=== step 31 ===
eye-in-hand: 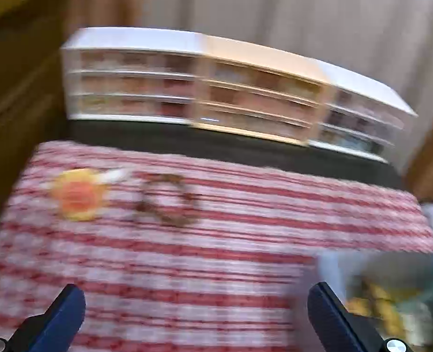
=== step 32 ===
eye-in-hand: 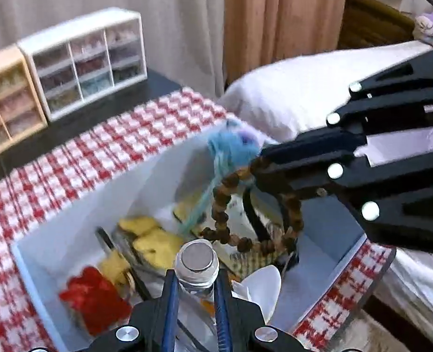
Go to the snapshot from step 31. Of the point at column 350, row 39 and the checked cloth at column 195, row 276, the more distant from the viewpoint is the point at column 350, row 39.
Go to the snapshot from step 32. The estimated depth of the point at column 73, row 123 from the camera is 377 millimeters.
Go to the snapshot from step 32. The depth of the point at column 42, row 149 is 337 millimeters.
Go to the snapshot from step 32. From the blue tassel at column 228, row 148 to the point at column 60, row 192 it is 192 millimeters.
